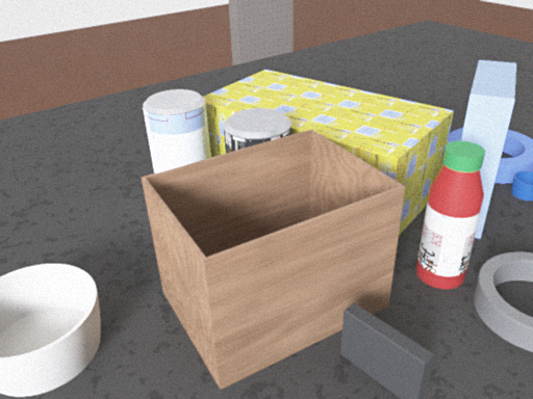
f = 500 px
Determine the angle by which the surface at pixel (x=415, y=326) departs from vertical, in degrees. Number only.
90
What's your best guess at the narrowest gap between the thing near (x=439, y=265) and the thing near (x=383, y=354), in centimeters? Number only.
10.7
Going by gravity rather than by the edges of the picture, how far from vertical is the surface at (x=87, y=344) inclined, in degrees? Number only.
9
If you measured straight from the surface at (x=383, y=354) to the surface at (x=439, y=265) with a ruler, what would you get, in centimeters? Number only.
12.3
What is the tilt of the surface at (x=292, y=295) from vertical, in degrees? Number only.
0
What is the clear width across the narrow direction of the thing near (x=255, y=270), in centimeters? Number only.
11.6
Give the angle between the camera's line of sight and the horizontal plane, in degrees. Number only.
32
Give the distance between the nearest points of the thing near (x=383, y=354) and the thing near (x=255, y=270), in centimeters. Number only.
1.8
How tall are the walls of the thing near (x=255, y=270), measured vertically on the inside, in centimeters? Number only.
11.9
